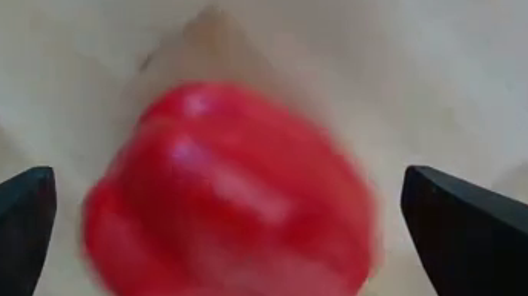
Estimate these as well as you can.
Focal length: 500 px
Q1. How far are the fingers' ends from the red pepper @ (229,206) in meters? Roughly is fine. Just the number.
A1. 0.03

